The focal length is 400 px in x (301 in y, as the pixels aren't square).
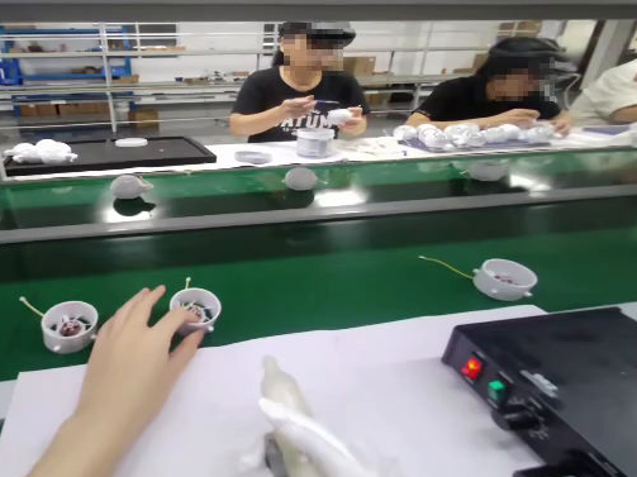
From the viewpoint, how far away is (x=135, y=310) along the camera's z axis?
1.219 ft

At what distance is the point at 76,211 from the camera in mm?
893

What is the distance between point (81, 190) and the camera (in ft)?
2.938

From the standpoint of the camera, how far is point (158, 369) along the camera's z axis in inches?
12.94

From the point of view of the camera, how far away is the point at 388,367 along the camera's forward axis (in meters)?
0.418

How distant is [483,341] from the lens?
389 millimetres

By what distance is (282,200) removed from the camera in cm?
93.4
